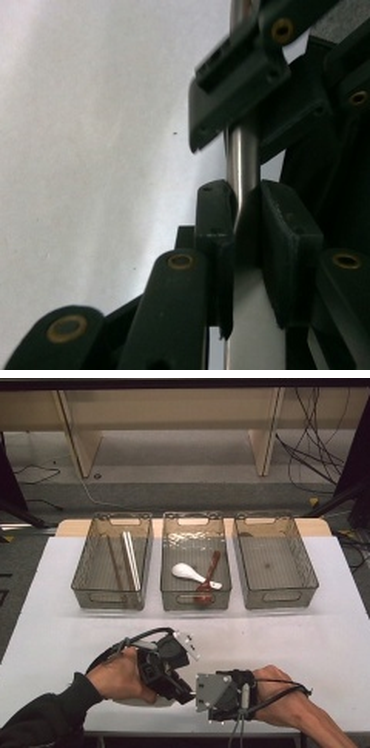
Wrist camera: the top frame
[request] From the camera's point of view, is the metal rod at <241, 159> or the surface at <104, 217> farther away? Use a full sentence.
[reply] Of the surface at <104, 217> and the metal rod at <241, 159>, the one farther from the camera is the surface at <104, 217>.
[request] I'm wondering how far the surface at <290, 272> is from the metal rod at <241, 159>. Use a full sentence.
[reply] Taking depth into account, the metal rod at <241, 159> and the surface at <290, 272> are 3.5 cm apart.
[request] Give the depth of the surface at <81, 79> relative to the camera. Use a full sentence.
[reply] The distance from the camera to the surface at <81, 79> is 16.7 cm.
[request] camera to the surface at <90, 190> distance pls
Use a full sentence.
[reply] Relative to the camera, the surface at <90, 190> sits at a depth of 16.2 cm.
